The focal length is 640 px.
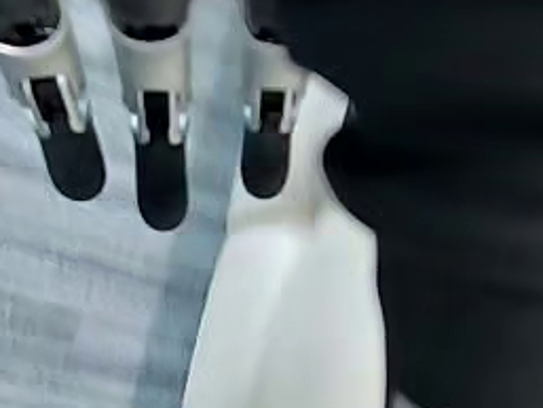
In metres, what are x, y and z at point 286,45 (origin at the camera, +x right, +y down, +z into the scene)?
(0.001, -0.015, 0.069)

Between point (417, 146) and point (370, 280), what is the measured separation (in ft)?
0.951

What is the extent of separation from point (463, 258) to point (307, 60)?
0.024 m

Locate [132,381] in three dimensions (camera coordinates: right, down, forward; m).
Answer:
(-0.137, 0.173, 0.602)

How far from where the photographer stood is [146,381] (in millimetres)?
608

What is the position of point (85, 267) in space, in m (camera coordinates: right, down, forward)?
(-0.179, 0.060, 0.606)

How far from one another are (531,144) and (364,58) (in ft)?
0.052

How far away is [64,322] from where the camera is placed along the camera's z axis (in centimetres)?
58.5

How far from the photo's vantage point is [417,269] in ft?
0.209

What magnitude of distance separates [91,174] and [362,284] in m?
0.201

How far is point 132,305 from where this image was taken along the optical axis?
619 millimetres

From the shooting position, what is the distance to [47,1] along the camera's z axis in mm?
121

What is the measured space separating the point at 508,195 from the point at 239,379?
37.8 centimetres

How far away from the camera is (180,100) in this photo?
0.552 ft

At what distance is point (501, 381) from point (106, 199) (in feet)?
1.963

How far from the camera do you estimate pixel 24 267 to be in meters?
0.580

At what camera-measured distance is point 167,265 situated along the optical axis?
0.645 meters

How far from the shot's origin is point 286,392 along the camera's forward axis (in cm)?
36.5
